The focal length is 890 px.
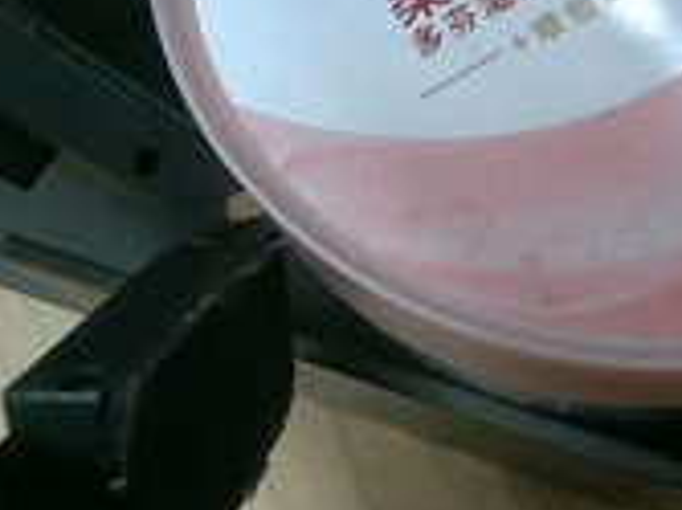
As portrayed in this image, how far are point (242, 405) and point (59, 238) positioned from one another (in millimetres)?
93

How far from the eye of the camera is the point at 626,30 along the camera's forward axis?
7.9 centimetres

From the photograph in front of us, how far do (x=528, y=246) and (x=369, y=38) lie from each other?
0.084 feet

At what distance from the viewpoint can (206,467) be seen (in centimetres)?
7.6

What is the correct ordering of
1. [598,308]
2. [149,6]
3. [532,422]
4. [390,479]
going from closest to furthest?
[598,308]
[532,422]
[390,479]
[149,6]

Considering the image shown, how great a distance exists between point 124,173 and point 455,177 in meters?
0.040

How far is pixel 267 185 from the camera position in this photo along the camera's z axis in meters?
0.077

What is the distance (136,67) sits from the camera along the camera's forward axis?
0.572 feet

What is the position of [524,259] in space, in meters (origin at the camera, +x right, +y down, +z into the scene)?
(0.016, 0.000, 0.074)

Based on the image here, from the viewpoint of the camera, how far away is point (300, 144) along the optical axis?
0.270 ft

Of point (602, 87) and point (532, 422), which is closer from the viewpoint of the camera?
point (602, 87)

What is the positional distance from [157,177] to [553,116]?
45 millimetres

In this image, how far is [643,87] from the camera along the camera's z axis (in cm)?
7.7

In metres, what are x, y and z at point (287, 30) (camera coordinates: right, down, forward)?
(-0.005, -0.021, 0.086)

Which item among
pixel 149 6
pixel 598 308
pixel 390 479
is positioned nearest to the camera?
pixel 598 308

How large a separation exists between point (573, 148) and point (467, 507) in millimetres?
78

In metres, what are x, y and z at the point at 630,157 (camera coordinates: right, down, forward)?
(0.026, -0.009, 0.075)

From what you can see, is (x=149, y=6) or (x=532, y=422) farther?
(x=149, y=6)

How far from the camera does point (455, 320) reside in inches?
2.91

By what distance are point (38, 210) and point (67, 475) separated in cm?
10.9

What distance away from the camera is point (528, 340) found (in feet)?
0.237

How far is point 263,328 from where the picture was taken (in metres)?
0.084

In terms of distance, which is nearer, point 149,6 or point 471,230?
point 471,230
